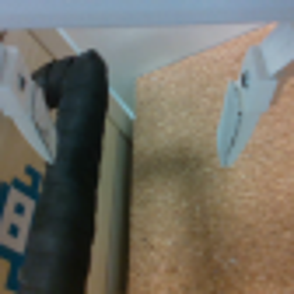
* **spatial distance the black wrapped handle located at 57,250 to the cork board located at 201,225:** 173 mm.
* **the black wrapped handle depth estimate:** 170 mm.
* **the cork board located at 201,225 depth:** 319 mm.
